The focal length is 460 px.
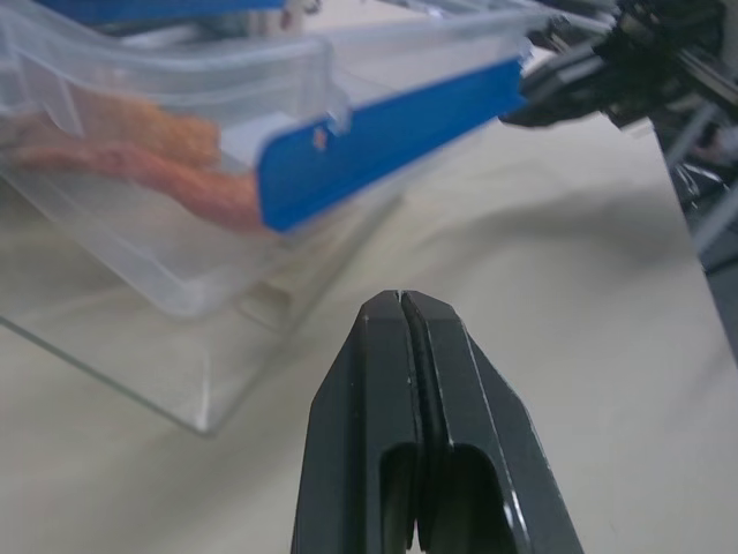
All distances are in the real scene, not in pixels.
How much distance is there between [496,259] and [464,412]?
200mm

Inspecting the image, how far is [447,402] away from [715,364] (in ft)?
0.733

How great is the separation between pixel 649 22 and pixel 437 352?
221 millimetres

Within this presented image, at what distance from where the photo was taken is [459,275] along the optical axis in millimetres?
237

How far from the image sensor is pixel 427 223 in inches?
10.37

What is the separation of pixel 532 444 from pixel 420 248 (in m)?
0.191

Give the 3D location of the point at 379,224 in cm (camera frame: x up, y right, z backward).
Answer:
(3.0, 0.6, -25.4)

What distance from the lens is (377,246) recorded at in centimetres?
24.0

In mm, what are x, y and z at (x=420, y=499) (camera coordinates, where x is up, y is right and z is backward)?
(-31, 7, -62)

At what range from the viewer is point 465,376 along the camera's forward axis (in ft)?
0.219

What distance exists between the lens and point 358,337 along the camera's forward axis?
0.074 meters

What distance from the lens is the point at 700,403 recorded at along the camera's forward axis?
0.654 ft

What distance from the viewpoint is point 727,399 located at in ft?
0.664

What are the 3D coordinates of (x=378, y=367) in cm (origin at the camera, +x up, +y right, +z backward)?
(-1.3, 0.1, -6.7)

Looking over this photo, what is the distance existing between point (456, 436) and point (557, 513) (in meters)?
0.014

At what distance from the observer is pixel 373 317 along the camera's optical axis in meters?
0.076

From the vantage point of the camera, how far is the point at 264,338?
17.6 centimetres
